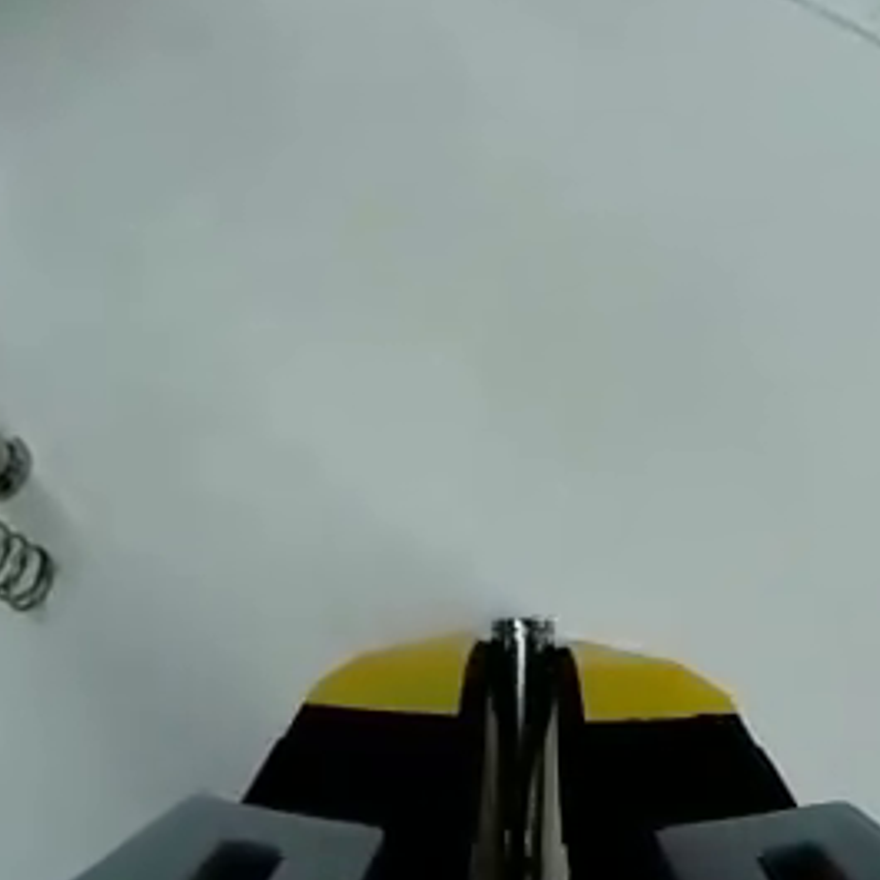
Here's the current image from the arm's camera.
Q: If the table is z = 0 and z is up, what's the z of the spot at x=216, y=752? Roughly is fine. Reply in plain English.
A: Its height is 0 centimetres.
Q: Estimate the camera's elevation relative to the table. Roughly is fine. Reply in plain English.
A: The camera is at 14 centimetres.
